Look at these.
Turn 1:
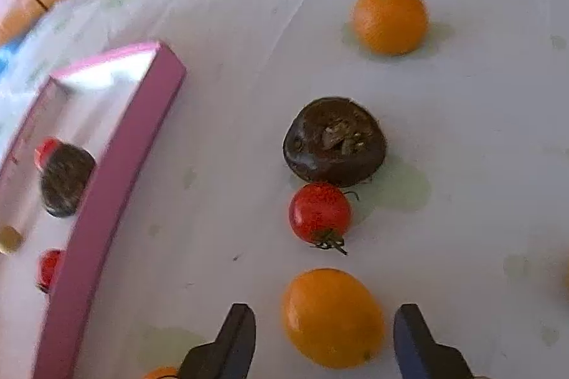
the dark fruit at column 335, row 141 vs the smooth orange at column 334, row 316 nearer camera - The smooth orange.
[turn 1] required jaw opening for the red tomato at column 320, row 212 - 2.6 centimeters.
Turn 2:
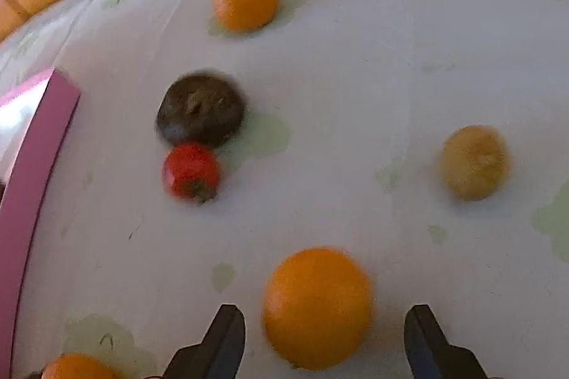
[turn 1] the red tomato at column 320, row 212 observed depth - 15.4 centimeters.
